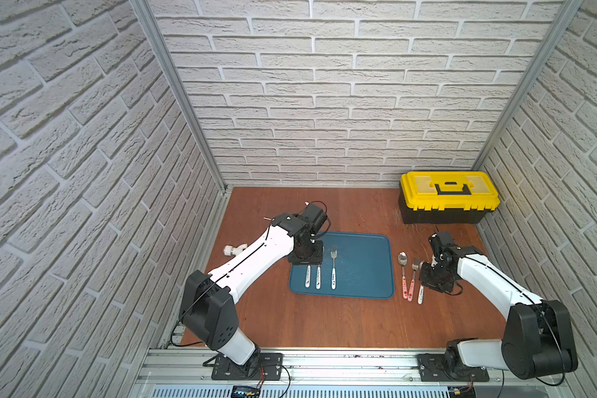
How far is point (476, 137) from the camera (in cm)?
105.5
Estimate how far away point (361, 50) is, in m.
0.805
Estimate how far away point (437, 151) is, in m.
1.117
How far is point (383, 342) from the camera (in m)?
0.807
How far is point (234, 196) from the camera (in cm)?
121.0
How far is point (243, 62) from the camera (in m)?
0.832
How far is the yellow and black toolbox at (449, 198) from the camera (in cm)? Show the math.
Real size ≈ 23.5 cm
Opposite edges: (449, 171), (449, 224)
Apparent size = 224 - 171 = 53 px
Focal length ≈ 250 px
Depth = focal length * real size / apparent size = 250 * 23.5 / 53 = 110.8 cm
